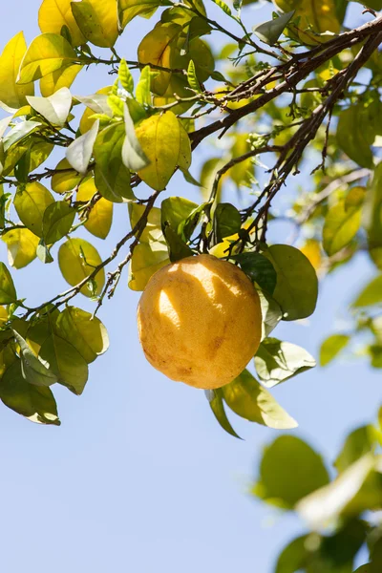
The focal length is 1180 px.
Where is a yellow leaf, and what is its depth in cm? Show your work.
Location: (162, 148)
Endpoints: (159, 190), (166, 112)
Size in the image = √((166 − 159)² + (190 − 112)²) = 78 px
Real size ≈ 7.5 cm
Distance from the camera = focal length × real size ÷ size in the image = 1180 × 7.5 ÷ 78 = 113.5 cm
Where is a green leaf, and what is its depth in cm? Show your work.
Location: (344, 494)
Endpoints: (304, 519), (379, 474)
Size in the image = √((379 − 304)² + (519 − 474)²) = 87 px
Real size ≈ 5.6 cm
Distance from the camera = focal length × real size ÷ size in the image = 1180 × 5.6 ÷ 87 = 76.0 cm
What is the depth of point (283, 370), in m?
1.25
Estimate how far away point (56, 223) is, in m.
1.19
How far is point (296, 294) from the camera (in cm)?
125.0
